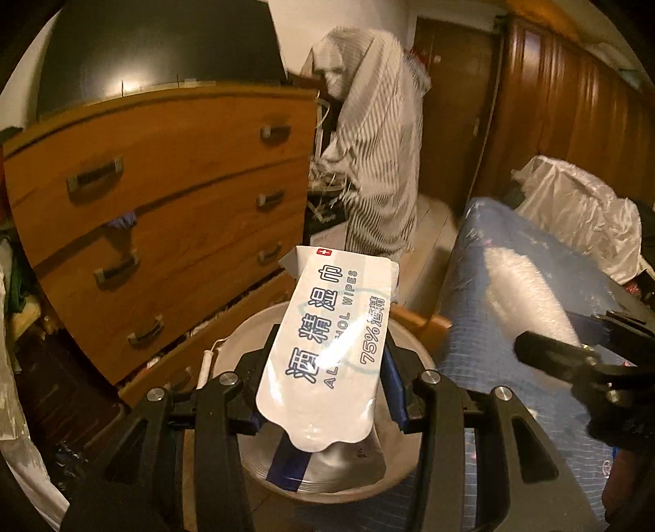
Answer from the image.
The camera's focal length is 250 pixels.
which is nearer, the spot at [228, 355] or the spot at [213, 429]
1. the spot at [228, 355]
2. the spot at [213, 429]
2
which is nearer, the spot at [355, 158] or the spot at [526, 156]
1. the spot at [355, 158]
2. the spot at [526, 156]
1
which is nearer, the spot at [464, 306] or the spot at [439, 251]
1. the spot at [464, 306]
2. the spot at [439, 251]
1
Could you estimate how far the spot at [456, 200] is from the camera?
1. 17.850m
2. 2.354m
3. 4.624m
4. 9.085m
2
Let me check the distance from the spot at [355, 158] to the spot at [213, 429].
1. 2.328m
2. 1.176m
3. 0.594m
2
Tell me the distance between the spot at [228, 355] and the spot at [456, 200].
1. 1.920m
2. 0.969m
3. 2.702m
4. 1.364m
3
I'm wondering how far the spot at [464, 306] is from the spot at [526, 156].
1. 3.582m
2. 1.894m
2
